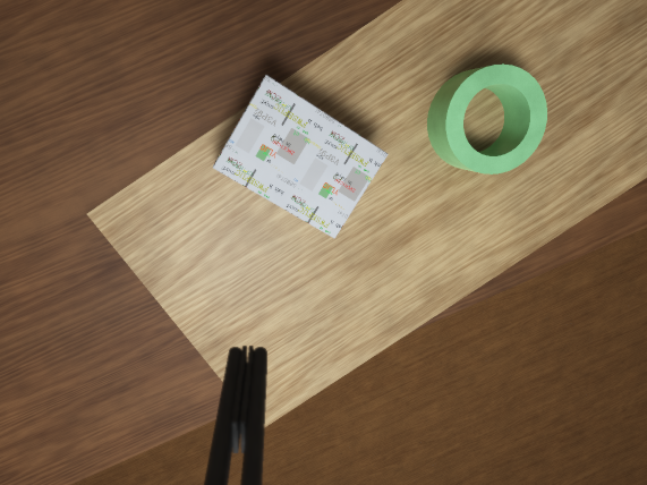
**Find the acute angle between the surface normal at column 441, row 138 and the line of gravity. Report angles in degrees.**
around 90 deg

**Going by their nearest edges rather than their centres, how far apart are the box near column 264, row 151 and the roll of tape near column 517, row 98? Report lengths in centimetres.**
around 7 cm

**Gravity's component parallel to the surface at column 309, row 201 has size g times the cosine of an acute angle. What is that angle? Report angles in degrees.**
around 90 deg

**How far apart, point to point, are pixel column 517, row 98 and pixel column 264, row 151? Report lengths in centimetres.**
around 29 cm

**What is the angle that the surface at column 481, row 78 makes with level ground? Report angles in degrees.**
around 1 deg

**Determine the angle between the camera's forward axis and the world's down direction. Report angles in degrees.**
around 19 deg

